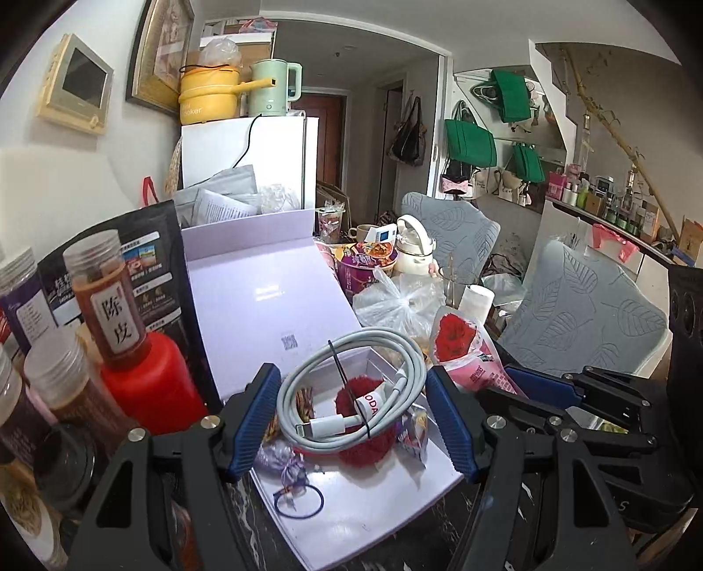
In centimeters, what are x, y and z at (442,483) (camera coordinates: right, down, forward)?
(11.0, 22.3, 25.3)

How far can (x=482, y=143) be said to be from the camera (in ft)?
5.132

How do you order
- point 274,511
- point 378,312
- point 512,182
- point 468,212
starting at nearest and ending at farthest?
point 274,511 → point 378,312 → point 468,212 → point 512,182

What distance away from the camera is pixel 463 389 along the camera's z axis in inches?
5.08

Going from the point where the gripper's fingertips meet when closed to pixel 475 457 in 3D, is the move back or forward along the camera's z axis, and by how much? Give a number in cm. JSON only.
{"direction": "back", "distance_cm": 6.8}

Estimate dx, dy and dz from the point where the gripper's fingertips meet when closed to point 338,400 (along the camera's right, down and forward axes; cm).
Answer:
(-1.3, 8.3, 16.2)

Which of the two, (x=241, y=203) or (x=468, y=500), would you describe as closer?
(x=468, y=500)

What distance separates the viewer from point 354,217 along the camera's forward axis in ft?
11.874

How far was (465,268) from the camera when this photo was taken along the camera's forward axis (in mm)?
699

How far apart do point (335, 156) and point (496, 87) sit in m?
2.564

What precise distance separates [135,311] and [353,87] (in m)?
3.875

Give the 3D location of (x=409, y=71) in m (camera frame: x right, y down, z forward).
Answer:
(0.545, -2.058, 1.778)

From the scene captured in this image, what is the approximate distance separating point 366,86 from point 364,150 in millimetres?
897

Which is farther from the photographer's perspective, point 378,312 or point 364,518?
point 378,312

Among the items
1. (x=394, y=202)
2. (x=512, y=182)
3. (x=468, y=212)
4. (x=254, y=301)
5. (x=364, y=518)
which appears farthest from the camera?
(x=394, y=202)

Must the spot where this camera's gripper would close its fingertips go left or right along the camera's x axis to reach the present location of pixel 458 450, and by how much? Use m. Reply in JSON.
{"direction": "right", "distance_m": 0.035}

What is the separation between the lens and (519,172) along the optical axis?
73.32 inches

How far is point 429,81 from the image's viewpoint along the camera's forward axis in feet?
5.052

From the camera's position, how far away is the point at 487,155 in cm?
160.0

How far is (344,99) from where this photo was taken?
3.064 metres

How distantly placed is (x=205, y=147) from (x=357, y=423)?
3.222 feet

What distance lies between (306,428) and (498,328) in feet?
5.801

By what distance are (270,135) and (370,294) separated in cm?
74.5

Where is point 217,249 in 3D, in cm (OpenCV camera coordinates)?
(-20.7, -7.5, 38.1)

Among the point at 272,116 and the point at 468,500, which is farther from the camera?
the point at 272,116

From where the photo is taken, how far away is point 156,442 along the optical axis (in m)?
0.062

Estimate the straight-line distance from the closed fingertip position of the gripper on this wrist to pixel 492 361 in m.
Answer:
0.090
